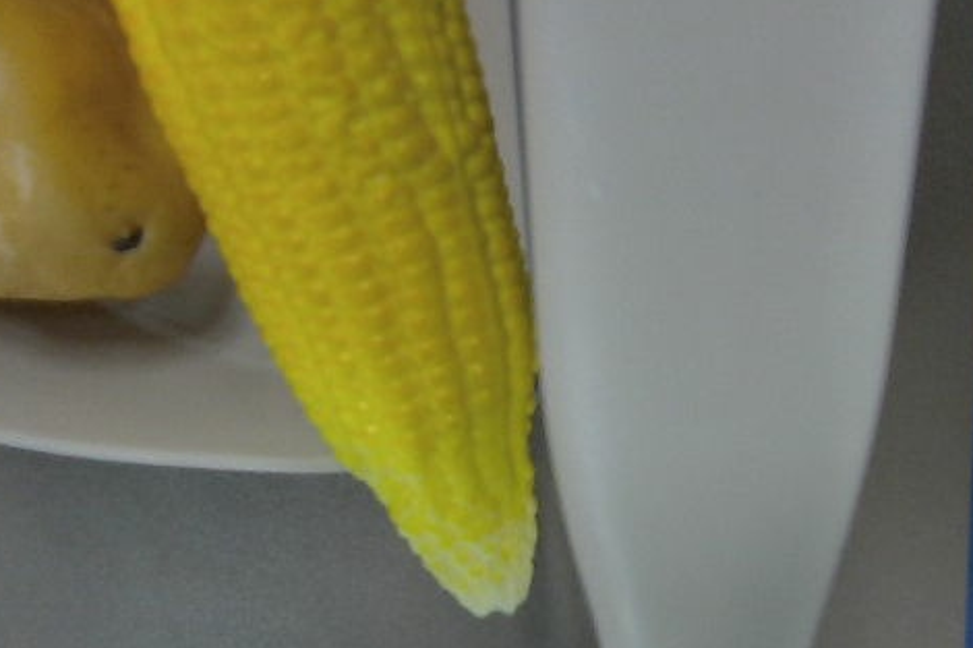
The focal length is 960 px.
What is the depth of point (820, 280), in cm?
9.5
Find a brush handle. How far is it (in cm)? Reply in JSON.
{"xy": [725, 319], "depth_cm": 9.6}
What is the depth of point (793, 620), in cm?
10.7
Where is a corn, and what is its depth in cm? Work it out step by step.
Position in the image: (334, 237)
Opposite edges: (233, 275), (491, 126)
Apparent size = √((491 - 233)² + (275 - 126)²) = 298 px
Real size ≈ 4.1 cm
Depth = focal length · real size / apparent size = 960 · 4.1 / 298 = 13.2 cm
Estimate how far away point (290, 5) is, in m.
0.111
